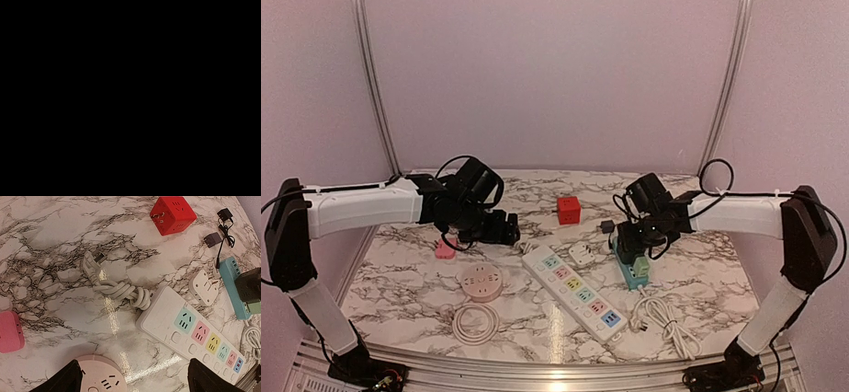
- Quick one: gripper-relative move to the plug @ (249, 283), all three components?
A: 9.3 inches left, then 0.9 inches down, then 5.5 inches forward B: 9.3 inches right, then 0.9 inches up, then 5.5 inches forward C: 9.3 inches left, then 0.9 inches up, then 5.5 inches forward D: 9.3 inches right, then 0.9 inches down, then 5.5 inches forward
- B
- How far is the teal block @ (232, 274) in front of your fingers, counting only the direction they point?
A: 7.7 inches B: 4.3 inches
- A
- how much do we shift the wrist sideways to center the fingers on the round pink socket @ (98, 375)
A: 1.9 inches left B: 1.9 inches right
- A
- Given the gripper's current pointing direction, how far ahead of the fingertips is the round pink socket @ (98, 375)?
A: 1.7 inches B: 0.9 inches
- A
- Must the jaws be moved left so they line up with the teal block @ (232, 274)?
A: Yes B: No
- B
- In the gripper's frame, where vertically is the teal block @ (232, 274) compared with the gripper's line of pointing?
A: 1.0 inches up B: 1.0 inches down
- A
